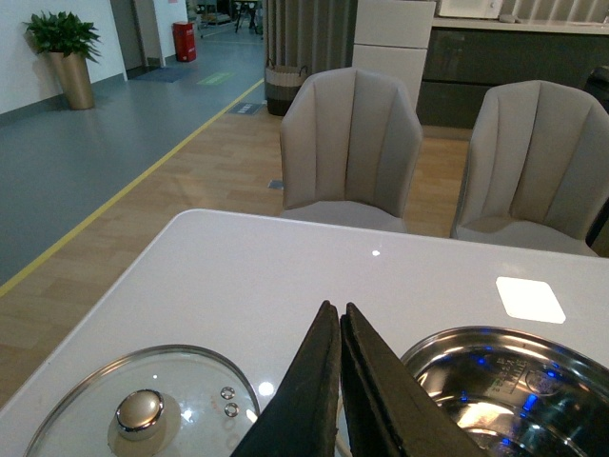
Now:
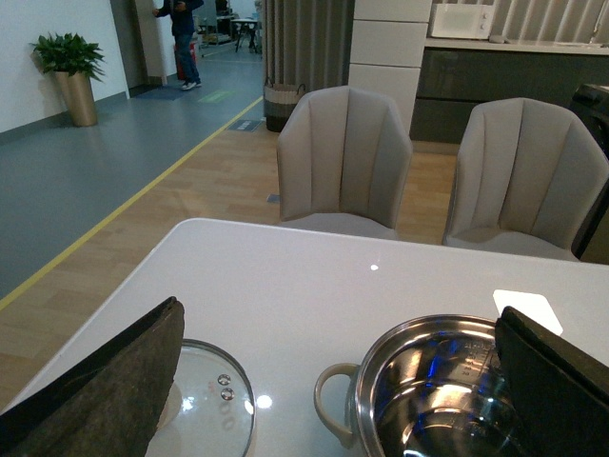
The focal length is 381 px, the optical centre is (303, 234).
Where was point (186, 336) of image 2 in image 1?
[184, 342]
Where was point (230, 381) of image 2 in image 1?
[234, 394]
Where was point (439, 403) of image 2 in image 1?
[470, 422]
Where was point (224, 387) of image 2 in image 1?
[227, 401]
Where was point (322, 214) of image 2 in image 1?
[326, 202]
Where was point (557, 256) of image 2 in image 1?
[571, 249]
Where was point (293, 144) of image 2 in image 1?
[297, 129]
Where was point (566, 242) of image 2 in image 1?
[581, 232]
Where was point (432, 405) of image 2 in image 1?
[461, 423]
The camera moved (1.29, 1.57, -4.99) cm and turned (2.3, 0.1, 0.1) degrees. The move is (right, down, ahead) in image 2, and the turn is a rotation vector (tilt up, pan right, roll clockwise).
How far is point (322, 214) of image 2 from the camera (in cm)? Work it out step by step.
Match in image 1: (326, 202)
Lens distortion: small
Without the rotation = (326, 202) rotated by (-2.3, -0.1, -0.1) degrees = (325, 217)
Shift in x = 325 - 322 = 3 px, too small to triangulate
Depth ≈ 154.5 cm
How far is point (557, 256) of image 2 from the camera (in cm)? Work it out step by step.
Match in image 1: (571, 249)
Lens distortion: small
Without the rotation = (571, 249) rotated by (-2.3, -0.1, -0.1) degrees = (571, 264)
Shift in x = 571 - 557 = 14 px
Pixels from centre = 571 - 303 = 268 px
Depth = (focal length * move right - pixels from centre * move ahead) / shift = (381 * 1.29 - 268 * (-4.99)) / 14 = (491.49 - (-1337.32)) / 14 = 1828.81 / 14 = 130.6 cm
